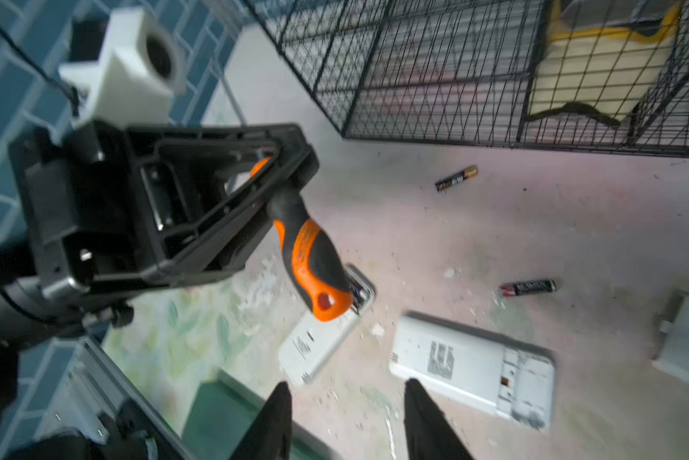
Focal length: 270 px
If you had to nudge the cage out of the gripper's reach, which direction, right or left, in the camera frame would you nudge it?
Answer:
right
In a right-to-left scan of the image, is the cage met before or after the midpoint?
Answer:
before
